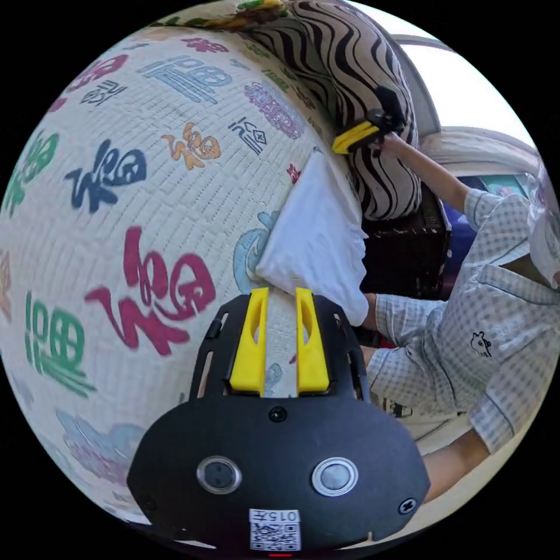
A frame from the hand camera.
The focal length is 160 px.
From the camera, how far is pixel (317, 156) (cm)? 30.6
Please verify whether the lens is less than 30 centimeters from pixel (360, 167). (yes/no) No.
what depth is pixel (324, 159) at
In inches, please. 13.0
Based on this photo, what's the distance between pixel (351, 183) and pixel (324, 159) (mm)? 176
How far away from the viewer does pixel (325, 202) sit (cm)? 30.5
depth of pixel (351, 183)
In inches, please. 17.8
